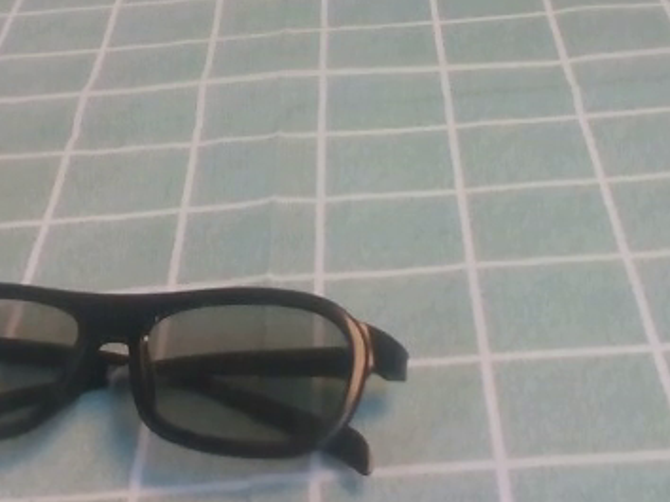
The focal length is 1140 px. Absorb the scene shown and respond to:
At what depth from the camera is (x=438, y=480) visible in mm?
308

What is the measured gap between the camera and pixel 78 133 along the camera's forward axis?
0.465m

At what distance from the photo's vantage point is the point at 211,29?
1.721 ft

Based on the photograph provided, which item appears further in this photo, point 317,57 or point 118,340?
point 317,57

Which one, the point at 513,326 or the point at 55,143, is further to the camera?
the point at 55,143

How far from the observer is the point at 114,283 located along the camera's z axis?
386 mm

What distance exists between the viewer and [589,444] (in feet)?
1.021

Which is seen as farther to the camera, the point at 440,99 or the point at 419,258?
the point at 440,99

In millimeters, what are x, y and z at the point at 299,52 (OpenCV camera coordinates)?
(-15, -87, 498)

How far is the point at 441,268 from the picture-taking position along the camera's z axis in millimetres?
373

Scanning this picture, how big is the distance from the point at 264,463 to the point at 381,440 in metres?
0.033

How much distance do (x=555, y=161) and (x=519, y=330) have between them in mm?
90

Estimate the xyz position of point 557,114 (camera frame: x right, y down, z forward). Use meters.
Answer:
(0.085, -0.052, 0.436)

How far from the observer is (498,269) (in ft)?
1.212

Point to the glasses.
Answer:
(122, 322)

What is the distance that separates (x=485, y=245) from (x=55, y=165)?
0.574 feet

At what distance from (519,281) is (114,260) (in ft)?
0.453

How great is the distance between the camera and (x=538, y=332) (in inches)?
13.61
